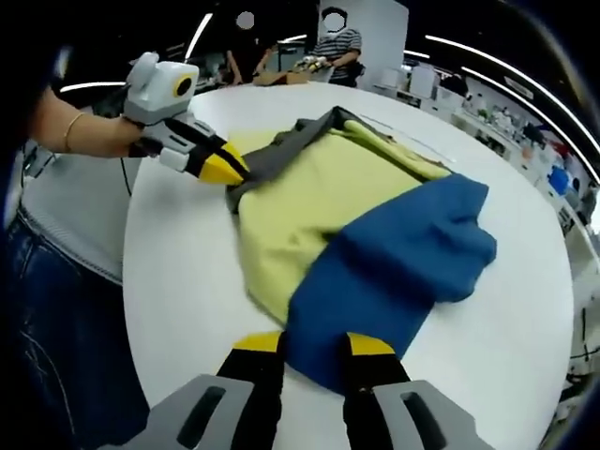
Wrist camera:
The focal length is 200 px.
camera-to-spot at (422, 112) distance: 71.7 cm
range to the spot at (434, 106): 149.5 cm
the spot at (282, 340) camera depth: 10.0 cm
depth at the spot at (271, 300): 13.0 cm
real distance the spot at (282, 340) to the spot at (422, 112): 109.3 cm
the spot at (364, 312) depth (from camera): 12.3 cm
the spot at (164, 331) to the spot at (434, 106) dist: 255.9 cm
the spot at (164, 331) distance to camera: 10.9 cm
